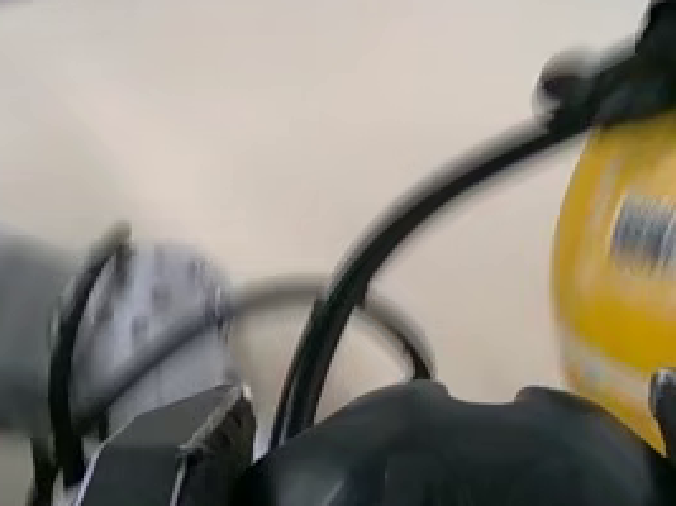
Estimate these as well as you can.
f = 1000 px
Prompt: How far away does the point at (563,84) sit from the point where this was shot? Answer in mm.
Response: 215

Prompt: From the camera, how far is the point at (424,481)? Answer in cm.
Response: 7.8

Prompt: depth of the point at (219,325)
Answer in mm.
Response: 282

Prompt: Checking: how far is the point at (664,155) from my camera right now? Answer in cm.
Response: 22.7

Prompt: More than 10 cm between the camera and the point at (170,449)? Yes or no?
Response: no

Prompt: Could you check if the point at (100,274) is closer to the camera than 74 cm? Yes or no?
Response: yes

